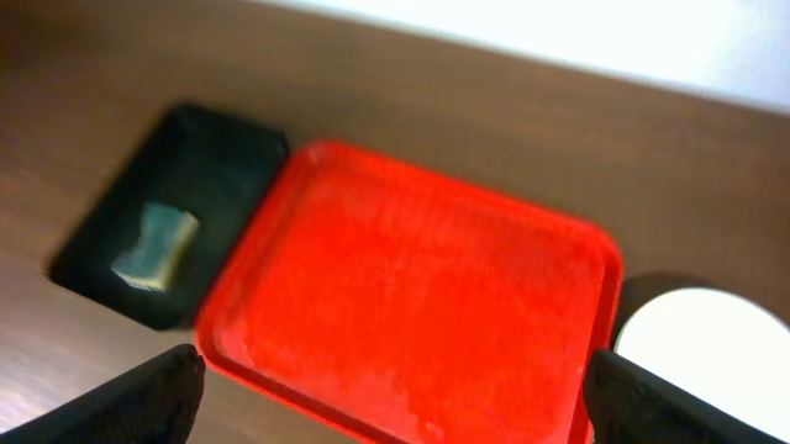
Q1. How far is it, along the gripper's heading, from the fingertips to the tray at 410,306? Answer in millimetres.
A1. 290 mm or so.

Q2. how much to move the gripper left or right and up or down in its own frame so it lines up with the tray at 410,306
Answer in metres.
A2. Move 0.019 m to the right and 0.197 m down.

